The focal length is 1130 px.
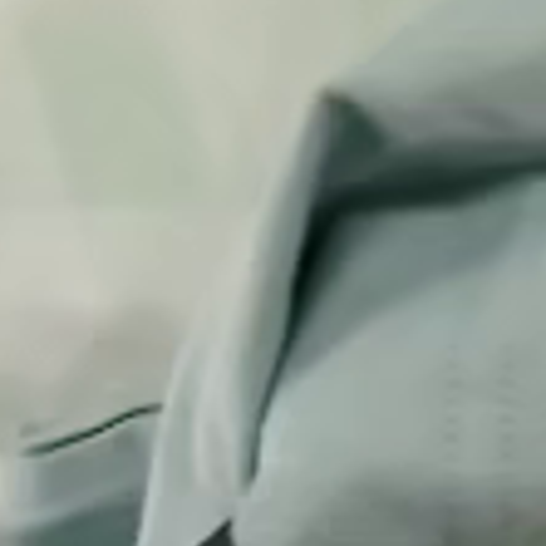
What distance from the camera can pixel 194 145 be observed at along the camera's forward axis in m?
0.210

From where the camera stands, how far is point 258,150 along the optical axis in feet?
0.657

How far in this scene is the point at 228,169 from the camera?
8.12 inches

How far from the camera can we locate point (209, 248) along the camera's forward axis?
0.710 ft

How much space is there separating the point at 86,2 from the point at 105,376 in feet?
0.269

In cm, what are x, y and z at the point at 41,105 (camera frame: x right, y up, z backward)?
(-4.8, 3.5, -23.5)

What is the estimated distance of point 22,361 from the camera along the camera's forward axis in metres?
0.271

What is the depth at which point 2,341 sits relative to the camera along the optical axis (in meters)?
0.274

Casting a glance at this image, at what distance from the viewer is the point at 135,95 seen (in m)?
0.217

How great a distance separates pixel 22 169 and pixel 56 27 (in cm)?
3.6

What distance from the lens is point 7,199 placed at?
0.254 metres

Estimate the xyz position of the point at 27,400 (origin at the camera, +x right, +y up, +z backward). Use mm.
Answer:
(-60, -31, -275)

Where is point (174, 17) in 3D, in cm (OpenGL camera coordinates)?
(-1.8, 4.6, -20.3)

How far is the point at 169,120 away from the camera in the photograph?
21.2 cm
